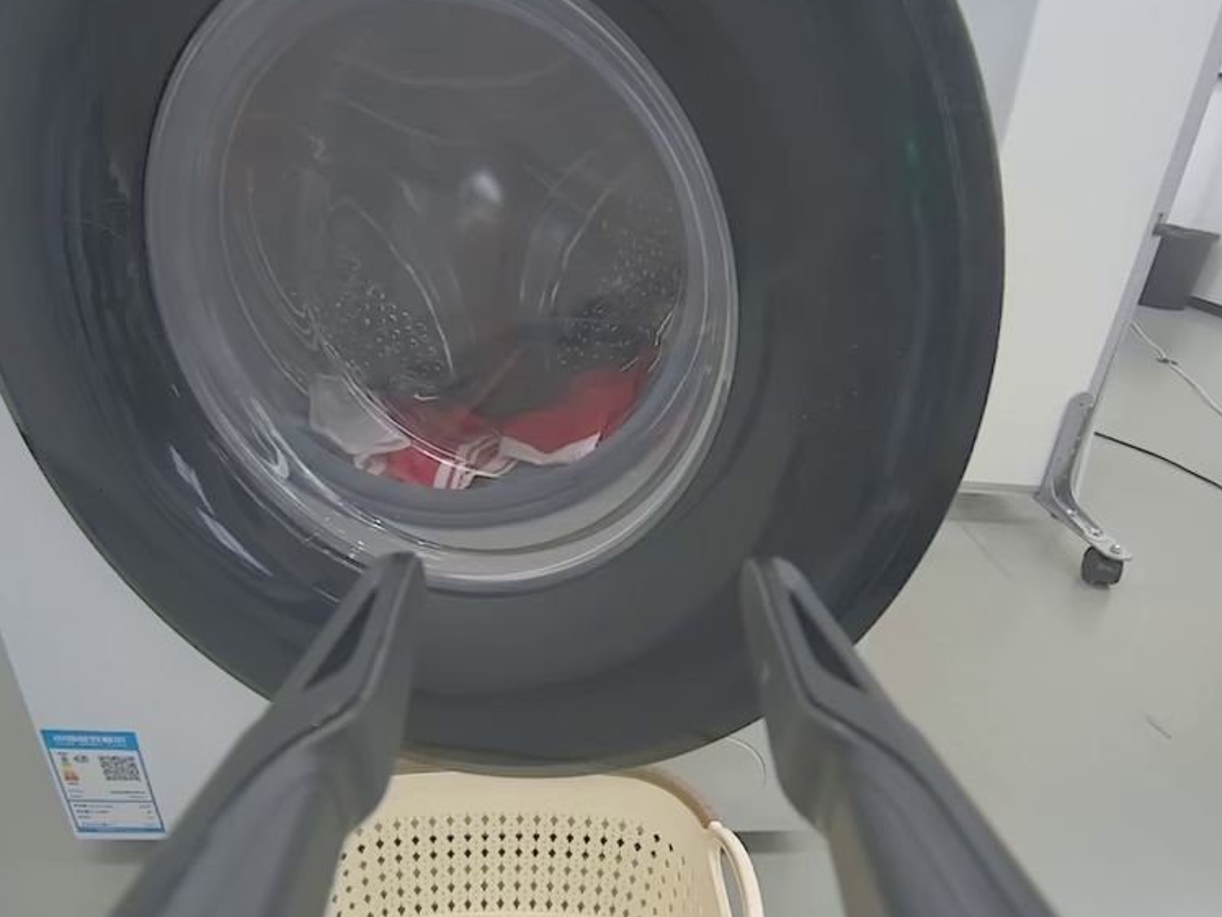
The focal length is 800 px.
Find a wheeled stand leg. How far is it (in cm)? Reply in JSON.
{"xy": [1108, 554], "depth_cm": 112.9}
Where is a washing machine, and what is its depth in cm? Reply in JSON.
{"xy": [440, 206], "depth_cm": 46.7}
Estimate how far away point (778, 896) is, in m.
0.646
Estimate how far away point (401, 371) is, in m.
0.519
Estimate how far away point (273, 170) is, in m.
0.438
